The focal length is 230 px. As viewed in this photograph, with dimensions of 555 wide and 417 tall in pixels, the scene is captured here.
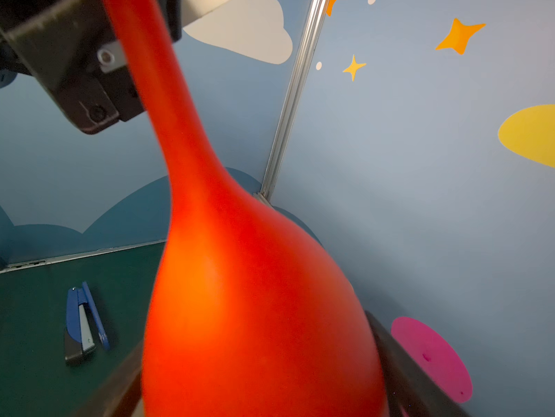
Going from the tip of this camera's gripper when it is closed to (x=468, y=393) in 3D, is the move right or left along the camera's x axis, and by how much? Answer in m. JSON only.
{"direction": "right", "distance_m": 0.183}

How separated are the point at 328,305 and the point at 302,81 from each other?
732 millimetres

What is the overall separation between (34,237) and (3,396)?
13.01 inches

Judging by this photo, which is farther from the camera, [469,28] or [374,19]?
[374,19]

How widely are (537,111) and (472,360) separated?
0.396 m

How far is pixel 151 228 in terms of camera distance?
2.305 feet

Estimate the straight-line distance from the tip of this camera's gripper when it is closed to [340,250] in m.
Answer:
0.585

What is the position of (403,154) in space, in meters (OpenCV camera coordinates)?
(0.258, -0.106, 0.497)

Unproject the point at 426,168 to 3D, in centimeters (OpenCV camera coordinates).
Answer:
(28.4, -7.4, 46.9)

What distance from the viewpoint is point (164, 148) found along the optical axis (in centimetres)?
5.7

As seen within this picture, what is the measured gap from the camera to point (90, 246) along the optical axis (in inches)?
24.62

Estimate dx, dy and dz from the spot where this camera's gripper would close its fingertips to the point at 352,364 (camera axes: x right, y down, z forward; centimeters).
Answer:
(2.8, -0.5, -3.1)

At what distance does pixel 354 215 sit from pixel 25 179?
0.758m

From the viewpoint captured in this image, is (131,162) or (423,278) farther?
(131,162)

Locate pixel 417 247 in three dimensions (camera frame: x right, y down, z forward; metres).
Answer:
(0.280, 0.070, 0.502)

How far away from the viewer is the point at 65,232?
0.570 metres

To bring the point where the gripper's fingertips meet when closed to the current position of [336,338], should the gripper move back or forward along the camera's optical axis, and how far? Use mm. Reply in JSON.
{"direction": "back", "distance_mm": 32}

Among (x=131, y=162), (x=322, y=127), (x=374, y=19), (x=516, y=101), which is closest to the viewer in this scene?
(x=516, y=101)

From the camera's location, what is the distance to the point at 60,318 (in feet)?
1.463

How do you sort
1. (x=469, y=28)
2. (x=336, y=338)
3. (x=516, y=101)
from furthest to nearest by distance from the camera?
(x=469, y=28), (x=516, y=101), (x=336, y=338)

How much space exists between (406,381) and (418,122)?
0.508 m

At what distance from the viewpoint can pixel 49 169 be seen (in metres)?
0.481

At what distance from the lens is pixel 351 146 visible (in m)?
0.588

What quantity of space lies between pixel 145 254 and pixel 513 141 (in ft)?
2.575

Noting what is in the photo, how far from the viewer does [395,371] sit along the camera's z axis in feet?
0.240

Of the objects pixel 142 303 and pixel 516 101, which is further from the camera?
pixel 142 303

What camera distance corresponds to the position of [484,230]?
16.46 inches
